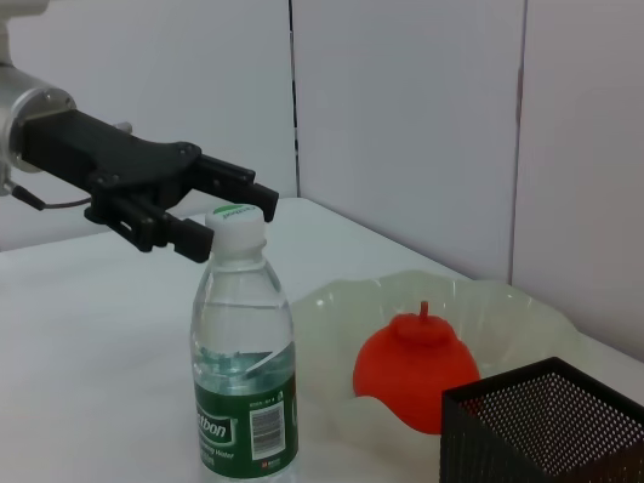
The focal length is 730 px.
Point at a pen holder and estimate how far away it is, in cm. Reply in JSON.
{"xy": [540, 430], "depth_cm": 37.3}
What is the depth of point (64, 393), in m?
0.566
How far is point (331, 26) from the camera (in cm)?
89.0
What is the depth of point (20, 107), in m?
0.414
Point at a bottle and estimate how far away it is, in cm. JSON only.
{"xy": [243, 356], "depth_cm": 40.1}
